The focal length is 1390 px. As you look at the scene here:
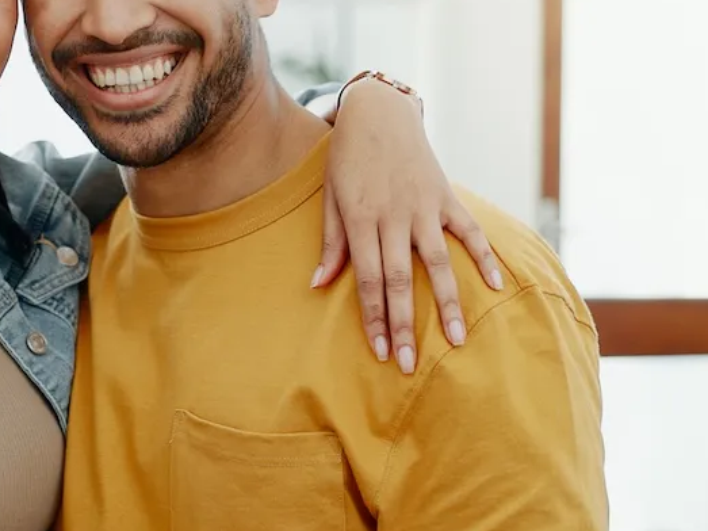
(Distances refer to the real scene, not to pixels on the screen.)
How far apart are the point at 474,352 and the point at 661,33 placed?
2.49 meters

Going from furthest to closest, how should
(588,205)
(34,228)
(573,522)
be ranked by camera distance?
1. (588,205)
2. (34,228)
3. (573,522)

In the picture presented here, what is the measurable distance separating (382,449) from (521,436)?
13 centimetres

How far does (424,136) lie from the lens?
1409 mm

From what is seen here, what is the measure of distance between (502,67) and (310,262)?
6.96 ft

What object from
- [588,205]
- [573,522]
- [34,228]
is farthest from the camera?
[588,205]

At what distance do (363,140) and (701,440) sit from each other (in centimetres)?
253

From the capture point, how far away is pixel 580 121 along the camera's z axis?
3.55 metres

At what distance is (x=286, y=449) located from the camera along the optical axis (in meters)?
1.25

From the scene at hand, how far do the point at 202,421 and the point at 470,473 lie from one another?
0.80 ft

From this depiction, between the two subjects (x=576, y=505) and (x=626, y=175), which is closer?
(x=576, y=505)

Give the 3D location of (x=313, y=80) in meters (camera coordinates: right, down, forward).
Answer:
(-0.09, -0.43, 3.24)

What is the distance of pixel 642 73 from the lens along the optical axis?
356 cm

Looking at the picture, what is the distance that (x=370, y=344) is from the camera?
1.26 meters

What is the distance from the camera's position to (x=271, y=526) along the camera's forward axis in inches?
49.5

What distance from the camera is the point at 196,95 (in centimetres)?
136

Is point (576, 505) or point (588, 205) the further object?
point (588, 205)

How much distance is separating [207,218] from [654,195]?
240 centimetres

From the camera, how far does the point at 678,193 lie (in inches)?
142

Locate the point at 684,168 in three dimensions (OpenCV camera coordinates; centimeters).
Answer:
(82, -25, 359)

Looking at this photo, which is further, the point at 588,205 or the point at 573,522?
the point at 588,205

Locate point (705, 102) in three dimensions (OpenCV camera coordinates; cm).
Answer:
(87, -41, 359)

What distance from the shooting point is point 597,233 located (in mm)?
3572
